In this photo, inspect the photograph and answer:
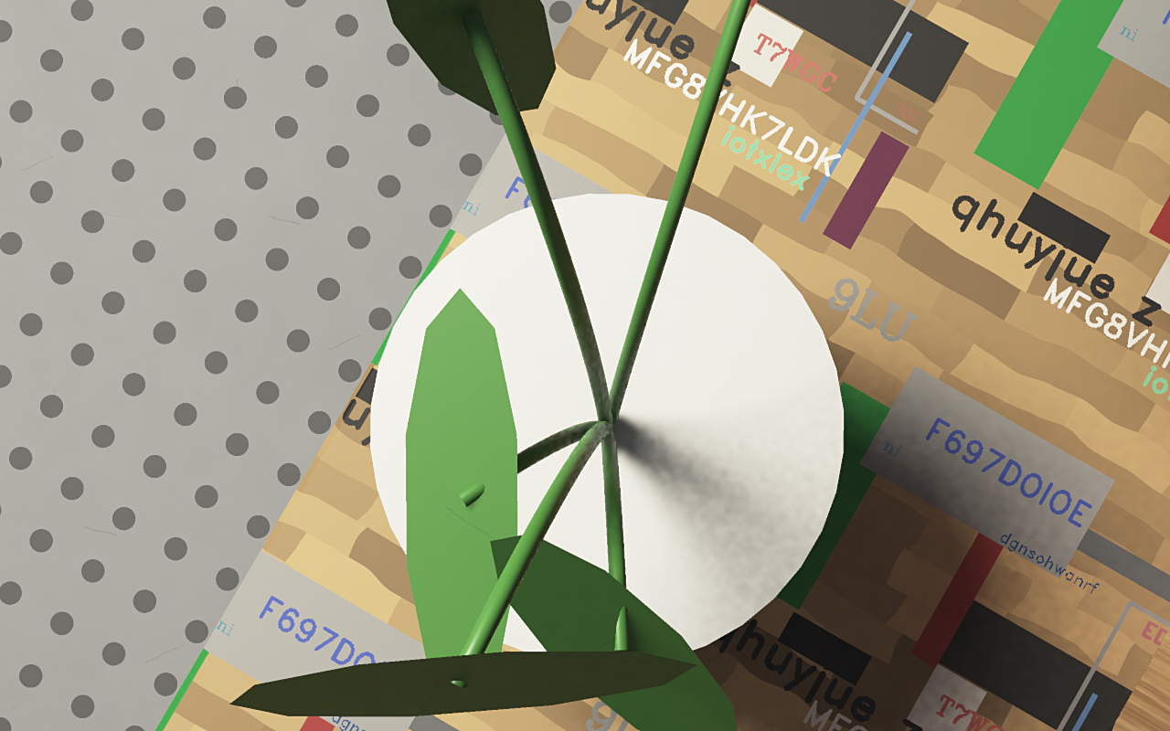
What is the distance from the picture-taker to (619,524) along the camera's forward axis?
0.593 meters

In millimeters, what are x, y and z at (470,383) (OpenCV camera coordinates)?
(-25, 4, 560)

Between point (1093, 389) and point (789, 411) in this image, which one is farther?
point (1093, 389)

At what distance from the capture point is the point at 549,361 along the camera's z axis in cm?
69.1

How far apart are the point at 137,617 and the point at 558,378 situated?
760mm

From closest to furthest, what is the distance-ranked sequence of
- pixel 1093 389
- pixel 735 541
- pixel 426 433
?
pixel 426 433 → pixel 735 541 → pixel 1093 389

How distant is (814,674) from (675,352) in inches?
6.14

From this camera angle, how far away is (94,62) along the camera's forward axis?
4.668 feet

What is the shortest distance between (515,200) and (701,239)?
5.17 inches

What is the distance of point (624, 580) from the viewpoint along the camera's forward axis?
22.94 inches

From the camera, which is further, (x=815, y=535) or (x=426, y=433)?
(x=815, y=535)

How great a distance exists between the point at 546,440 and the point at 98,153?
2.919ft

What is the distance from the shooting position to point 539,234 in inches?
27.31

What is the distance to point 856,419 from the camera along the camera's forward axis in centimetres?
80.6

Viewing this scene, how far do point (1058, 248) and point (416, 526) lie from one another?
320 mm

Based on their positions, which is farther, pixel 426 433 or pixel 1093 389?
pixel 1093 389

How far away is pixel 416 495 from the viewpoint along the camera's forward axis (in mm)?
561

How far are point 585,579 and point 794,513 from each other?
129 mm

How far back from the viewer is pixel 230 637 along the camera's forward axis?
801 millimetres

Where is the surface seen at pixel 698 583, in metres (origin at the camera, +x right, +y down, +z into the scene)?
(0.031, 0.059, 0.686)

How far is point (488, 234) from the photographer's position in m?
0.694

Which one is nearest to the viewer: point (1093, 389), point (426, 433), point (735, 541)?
point (426, 433)

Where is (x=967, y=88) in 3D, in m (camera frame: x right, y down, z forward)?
(0.123, -0.089, 0.814)
